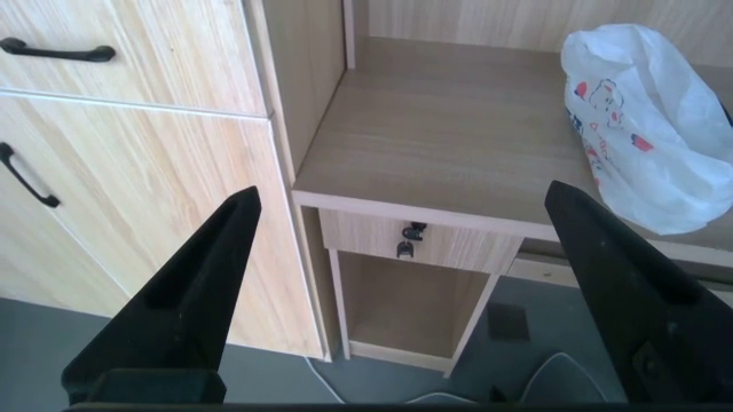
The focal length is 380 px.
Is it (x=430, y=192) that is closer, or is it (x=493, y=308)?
(x=430, y=192)

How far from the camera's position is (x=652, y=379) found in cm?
8.4

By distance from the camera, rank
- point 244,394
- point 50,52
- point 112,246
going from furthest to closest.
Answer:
point 244,394
point 112,246
point 50,52

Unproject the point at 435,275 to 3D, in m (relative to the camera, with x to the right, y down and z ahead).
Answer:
(0.184, 0.158, 1.018)

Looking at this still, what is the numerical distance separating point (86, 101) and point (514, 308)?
1.068 metres

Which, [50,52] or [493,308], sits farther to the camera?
[493,308]

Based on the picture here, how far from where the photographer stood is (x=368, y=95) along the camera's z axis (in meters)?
0.625

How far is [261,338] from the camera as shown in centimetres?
88.3

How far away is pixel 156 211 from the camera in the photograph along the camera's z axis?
0.581m

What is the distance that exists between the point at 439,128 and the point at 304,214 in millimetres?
236

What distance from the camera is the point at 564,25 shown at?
26.81 inches

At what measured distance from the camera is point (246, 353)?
101.2 centimetres

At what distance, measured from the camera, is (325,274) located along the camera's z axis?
714 millimetres

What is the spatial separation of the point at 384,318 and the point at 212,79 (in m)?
0.706

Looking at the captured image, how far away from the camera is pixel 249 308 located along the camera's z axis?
779 millimetres

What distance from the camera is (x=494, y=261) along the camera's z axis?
551mm

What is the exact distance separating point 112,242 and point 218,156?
355 mm

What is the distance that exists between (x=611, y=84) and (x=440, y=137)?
0.214 metres

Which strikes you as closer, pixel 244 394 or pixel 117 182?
pixel 117 182

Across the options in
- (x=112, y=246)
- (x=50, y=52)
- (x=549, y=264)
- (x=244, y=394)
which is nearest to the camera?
(x=50, y=52)

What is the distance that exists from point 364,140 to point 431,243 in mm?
175

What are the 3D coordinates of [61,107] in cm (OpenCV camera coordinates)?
(-36.0, -12.9, 45.5)

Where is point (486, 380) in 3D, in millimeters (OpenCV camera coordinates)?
(307, 420, 985)
